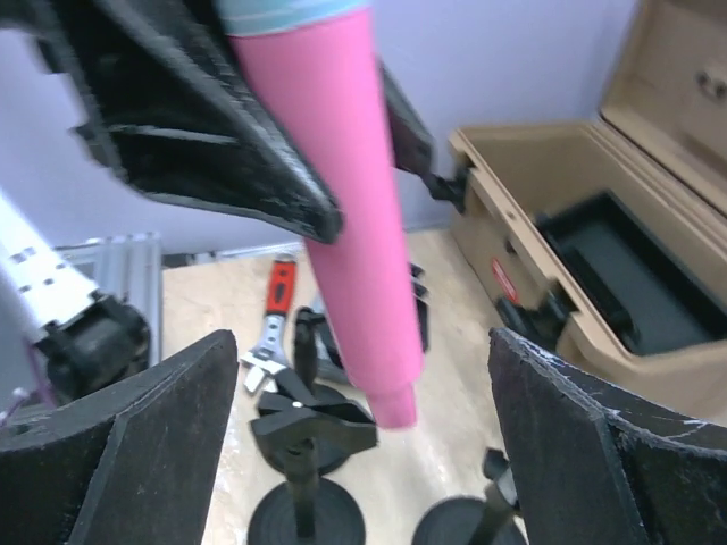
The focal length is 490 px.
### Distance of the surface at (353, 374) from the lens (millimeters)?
I'd say 187 mm.

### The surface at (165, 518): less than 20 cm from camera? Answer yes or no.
yes

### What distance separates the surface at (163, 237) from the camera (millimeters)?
Roughly 773 mm from the viewpoint.

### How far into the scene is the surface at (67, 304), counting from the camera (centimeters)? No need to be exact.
It's 44 cm away.

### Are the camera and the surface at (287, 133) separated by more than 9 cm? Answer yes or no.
yes

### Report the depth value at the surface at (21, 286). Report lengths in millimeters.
Around 416 mm.

